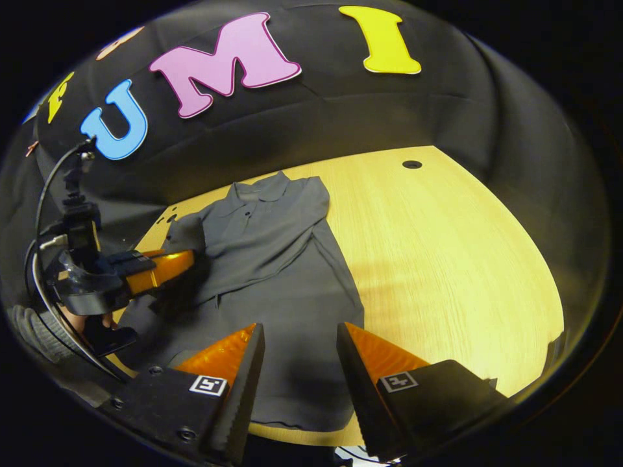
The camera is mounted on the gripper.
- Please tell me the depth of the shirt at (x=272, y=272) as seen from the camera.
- about 32.9cm
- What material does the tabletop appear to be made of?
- The tabletop appears to be made of light-coloured wood.
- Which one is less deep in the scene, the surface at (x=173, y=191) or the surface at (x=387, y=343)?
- the surface at (x=387, y=343)
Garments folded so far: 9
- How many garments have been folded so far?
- So far, 9 garments have been folded.
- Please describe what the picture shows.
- The picture shows a dark grey collared garment laid out on a light wooden table, with grippers with orange fingers nearby and colourful letters on a black backdrop behind it.
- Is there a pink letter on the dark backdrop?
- Yes, there is.
